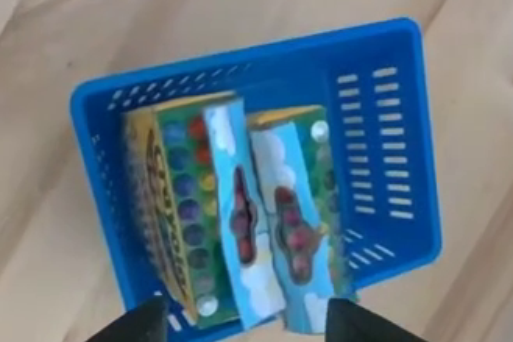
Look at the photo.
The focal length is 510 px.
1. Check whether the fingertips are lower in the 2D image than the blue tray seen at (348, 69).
yes
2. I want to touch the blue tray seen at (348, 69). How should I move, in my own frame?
right: 6.0 cm, up: 4.2 cm and forward: 17.0 cm
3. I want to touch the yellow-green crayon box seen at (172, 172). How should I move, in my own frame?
left: 2.1 cm, up: 1.8 cm and forward: 5.4 cm
